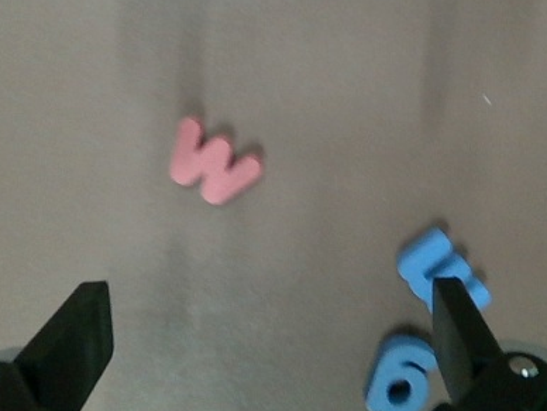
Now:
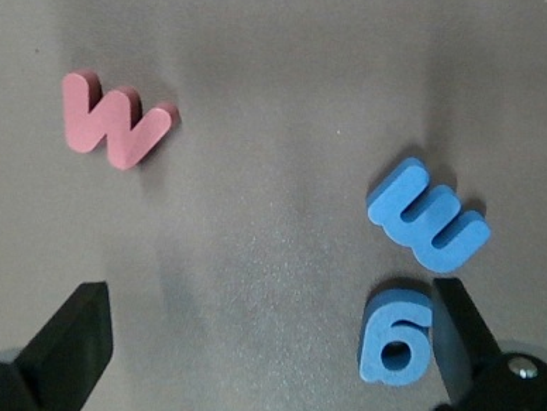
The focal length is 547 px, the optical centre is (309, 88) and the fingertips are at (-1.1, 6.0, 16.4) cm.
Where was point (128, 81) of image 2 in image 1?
[228, 132]
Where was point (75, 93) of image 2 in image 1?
[186, 135]
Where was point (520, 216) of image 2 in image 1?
[515, 288]
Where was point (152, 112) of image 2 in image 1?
[246, 160]
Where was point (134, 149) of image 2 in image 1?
[225, 188]
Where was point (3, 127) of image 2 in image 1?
[114, 153]
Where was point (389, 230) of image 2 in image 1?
[412, 284]
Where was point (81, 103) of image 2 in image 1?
[189, 144]
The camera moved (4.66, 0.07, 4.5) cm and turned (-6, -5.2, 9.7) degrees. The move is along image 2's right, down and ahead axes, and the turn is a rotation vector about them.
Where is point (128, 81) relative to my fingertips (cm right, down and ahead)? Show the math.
Same point in image 1: (228, 132)
Lens distortion: small
With the camera's turn undone = (228, 132) rotated by (6, 5.2, -9.7) degrees = (282, 83)
Parallax in x = 282 - 128 = 154 px
Pixels from centre = 282 - 309 = -27 px
Depth = (focal length * move right - pixels from centre * move ahead) / parallax = (547 * 4.66 - (-27) * 4.5) / 154 = (2549.02 - (-121.5)) / 154 = 2670.52 / 154 = 17.3 cm
Right of the camera = (x - centre x) * depth / focal length = (128 - 309) * 17.3 / 547 = -5.7 cm
Down from the camera = (y - centre y) * depth / focal length = (81 - 88) * 17.3 / 547 = -0.2 cm
From the fingertips = (right, down, depth) - fingertips = (-5.7, -0.2, 17.3) - (-1.1, 6.0, 16.4) = (-4.6, -6.2, 0.9) cm
Would closing now pinch that exact spot? no
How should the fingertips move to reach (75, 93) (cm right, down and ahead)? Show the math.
Same point in image 1: (186, 135)
Lens distortion: small
With the camera's turn undone = (186, 135) rotated by (6, 5.2, -9.7) degrees = (242, 93)
Parallax in x = 242 - 75 = 167 px
Pixels from centre = 242 - 309 = -67 px
Depth = (focal length * move right - pixels from centre * move ahead) / parallax = (547 * 4.66 - (-67) * 4.5) / 167 = (2549.02 - (-301.5)) / 167 = 2850.52 / 167 = 17.1 cm
Right of the camera = (x - centre x) * depth / focal length = (75 - 309) * 17.1 / 547 = -7.3 cm
Down from the camera = (y - centre y) * depth / focal length = (93 - 88) * 17.1 / 547 = 0.2 cm
From the fingertips = (right, down, depth) - fingertips = (-7.3, 0.2, 17.1) - (-1.1, 6.0, 16.4) = (-6.2, -5.8, 0.7) cm
Would closing now pinch that exact spot? no
